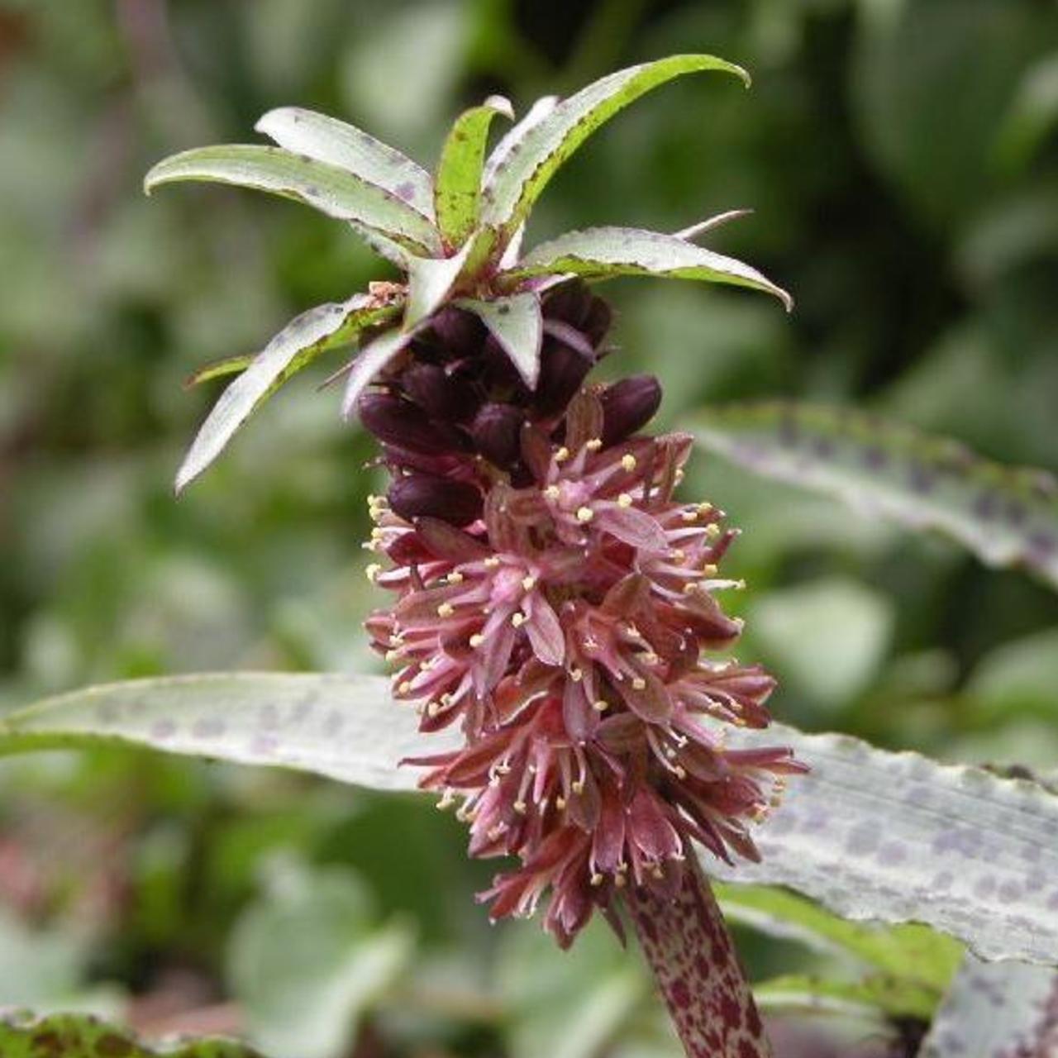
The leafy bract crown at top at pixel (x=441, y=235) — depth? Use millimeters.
Around 271 mm.

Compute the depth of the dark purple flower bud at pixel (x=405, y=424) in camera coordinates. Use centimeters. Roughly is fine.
Around 28 cm.

